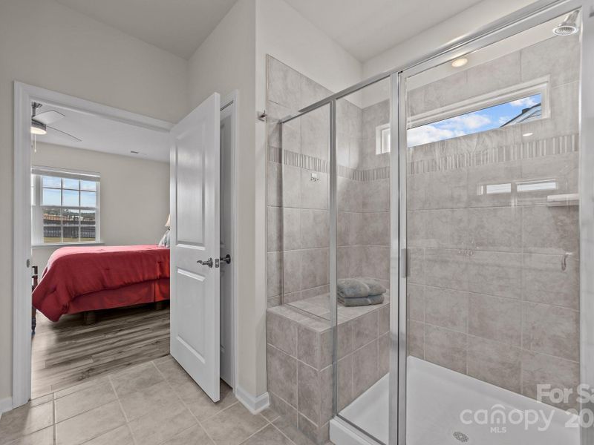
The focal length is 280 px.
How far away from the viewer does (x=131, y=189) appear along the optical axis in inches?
235

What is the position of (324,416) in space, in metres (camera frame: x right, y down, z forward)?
(0.15, 1.05, 1.53)

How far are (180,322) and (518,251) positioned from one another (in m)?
2.38

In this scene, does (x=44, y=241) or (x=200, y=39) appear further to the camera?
(x=44, y=241)

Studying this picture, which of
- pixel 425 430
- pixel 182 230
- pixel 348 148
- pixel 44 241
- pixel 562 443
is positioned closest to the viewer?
pixel 562 443

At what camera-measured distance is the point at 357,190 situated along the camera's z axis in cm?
160

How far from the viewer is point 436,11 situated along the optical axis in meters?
2.02

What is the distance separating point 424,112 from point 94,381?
112 inches

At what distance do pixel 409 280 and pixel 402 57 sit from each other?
6.65 ft

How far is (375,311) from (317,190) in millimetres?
794

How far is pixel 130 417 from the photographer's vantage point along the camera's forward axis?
1774mm

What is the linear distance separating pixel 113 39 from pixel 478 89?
263 cm

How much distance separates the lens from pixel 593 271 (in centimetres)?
84

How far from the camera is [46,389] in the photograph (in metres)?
2.09

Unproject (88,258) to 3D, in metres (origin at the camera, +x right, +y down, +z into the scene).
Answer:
(-2.46, 0.43, 3.49)

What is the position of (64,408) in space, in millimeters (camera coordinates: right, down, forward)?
(-1469, 1178, 1872)

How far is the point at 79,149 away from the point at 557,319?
6.87m

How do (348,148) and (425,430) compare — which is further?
(348,148)

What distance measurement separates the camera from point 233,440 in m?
1.57

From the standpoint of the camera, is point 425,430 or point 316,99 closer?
point 425,430

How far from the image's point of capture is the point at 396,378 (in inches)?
52.6

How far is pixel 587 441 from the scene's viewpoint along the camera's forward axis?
32.8 inches

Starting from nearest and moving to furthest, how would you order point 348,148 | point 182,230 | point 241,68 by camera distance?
point 348,148 → point 241,68 → point 182,230
